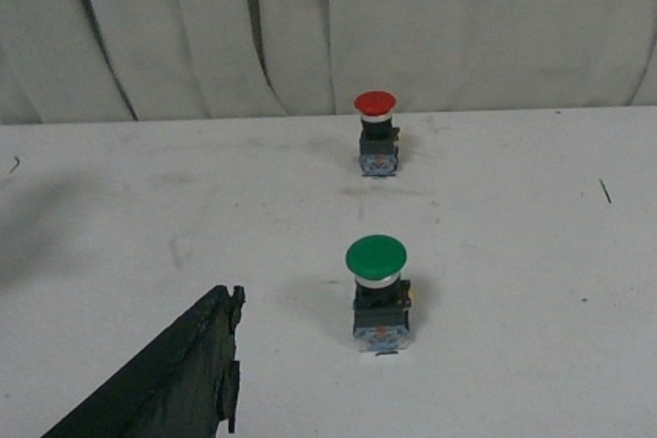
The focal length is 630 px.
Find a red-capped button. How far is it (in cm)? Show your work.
Pixel: (375, 101)
Edge pixels: (355, 103), (394, 103)
Apparent span = 394 - 355 = 39 px
Actual span ≈ 3.6 cm
Distance from the camera = focal length × actual span / apparent span = 630 × 3.6 / 39 = 58.2 cm
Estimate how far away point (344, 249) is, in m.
0.517
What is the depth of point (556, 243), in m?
0.516
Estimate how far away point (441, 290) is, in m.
0.472
